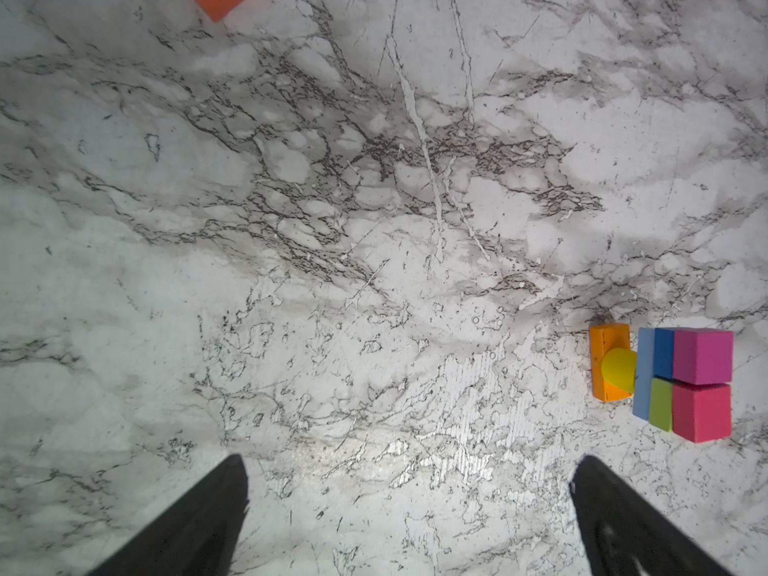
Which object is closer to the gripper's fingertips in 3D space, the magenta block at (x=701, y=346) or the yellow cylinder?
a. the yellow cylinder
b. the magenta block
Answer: b
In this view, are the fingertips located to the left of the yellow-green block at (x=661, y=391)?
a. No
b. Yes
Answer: b
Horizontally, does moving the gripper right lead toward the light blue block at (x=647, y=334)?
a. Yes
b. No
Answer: a
